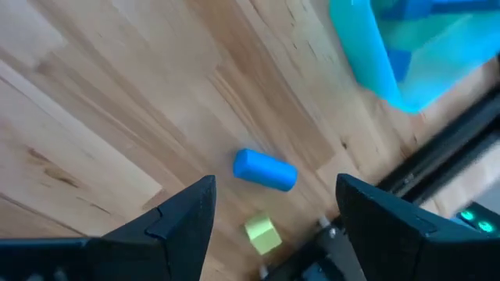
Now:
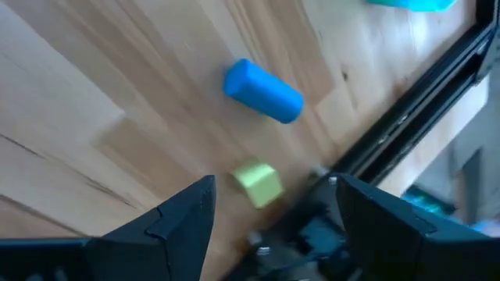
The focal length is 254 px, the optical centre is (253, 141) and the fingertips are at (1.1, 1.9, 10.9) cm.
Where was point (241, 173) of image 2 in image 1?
[249, 227]
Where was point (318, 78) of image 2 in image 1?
[317, 149]
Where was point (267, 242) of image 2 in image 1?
[273, 278]
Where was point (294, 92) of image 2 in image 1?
[291, 168]
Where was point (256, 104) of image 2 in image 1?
[259, 180]
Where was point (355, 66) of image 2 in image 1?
[355, 136]
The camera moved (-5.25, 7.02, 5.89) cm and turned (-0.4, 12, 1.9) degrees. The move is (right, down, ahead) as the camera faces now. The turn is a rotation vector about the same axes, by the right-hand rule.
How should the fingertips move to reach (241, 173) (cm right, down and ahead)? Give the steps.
In image 1: (249, 227)
Lens distortion: small
With the camera's turn undone = (249, 227) rotated by (0.4, -12, -1.9) degrees = (198, 228)
Parallax in y = 228 - 173 = 55 px
Pixels from centre = 228 - 141 = 87 px
Depth = (focal length * move down - pixels from centre * move ahead) / parallax = (254 * 7.02 - 87 * 5.89) / 55 = (1783.08 - 512.43) / 55 = 1270.65 / 55 = 23.1 cm
Right of the camera = (x - centre x) * depth / focal length = (241 - 253) * 23.1 / 254 = -1.1 cm
Down from the camera = (y - centre y) * depth / focal length = (173 - 141) * 23.1 / 254 = 2.9 cm
Offset = (right, down, depth) - fingertips = (-1.1, 2.9, 23.1) - (1.1, 1.9, 10.9) = (-2.2, 1.0, 12.2) cm
Between the fingers? no
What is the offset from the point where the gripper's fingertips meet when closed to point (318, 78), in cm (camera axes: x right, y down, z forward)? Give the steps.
In image 1: (317, 149)
Lens distortion: small
With the camera's turn undone = (317, 149) rotated by (0.4, -12, -1.9) degrees = (263, 146)
Parallax in y = 146 - 78 = 68 px
Pixels from centre = 146 - 141 = 5 px
Depth = (focal length * move down - pixels from centre * move ahead) / parallax = (254 * 7.02 - 5 * 5.89) / 68 = (1783.08 - 29.45) / 68 = 1753.63 / 68 = 25.8 cm
Right of the camera = (x - centre x) * depth / focal length = (318 - 253) * 25.8 / 254 = 6.6 cm
Down from the camera = (y - centre y) * depth / focal length = (78 - 141) * 25.8 / 254 = -6.4 cm
Offset = (right, down, depth) - fingertips = (6.6, -6.4, 25.8) - (1.1, 1.9, 10.9) = (5.5, -8.3, 14.9) cm
Between the fingers? no
